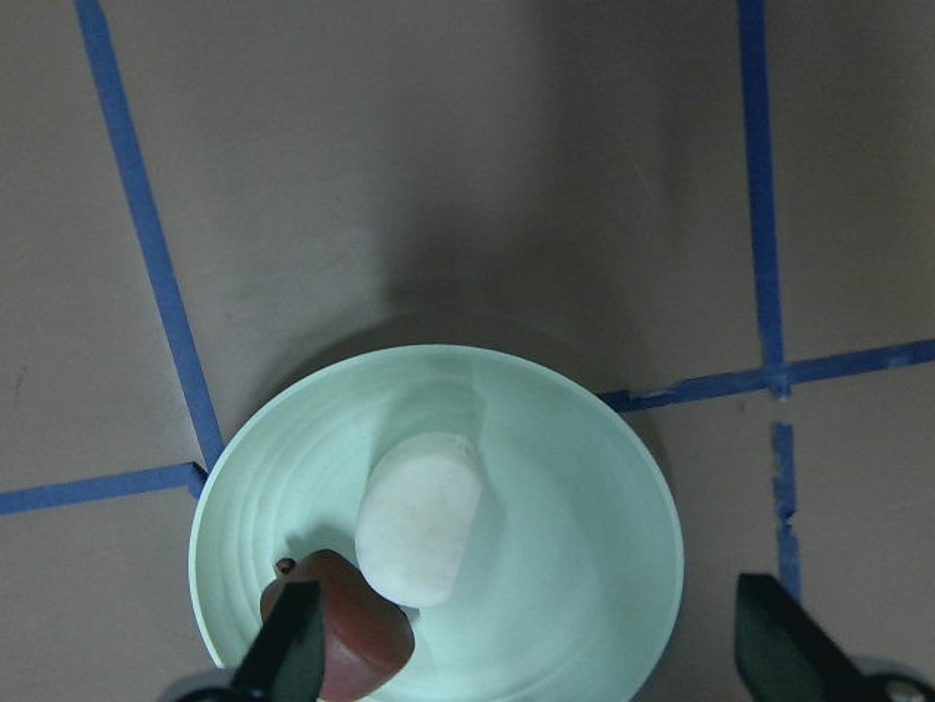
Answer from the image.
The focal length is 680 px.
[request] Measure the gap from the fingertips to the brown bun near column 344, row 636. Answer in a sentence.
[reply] Right now, the brown bun near column 344, row 636 is 0.131 m from the gripper tips.
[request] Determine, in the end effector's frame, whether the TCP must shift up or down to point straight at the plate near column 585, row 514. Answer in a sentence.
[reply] To aim directly at the plate near column 585, row 514, the end effector must shift, in its own frame, down.
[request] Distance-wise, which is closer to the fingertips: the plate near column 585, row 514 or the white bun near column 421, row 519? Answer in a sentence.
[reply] From the fingertips, the nearer of the plate near column 585, row 514 and the white bun near column 421, row 519 is the white bun.
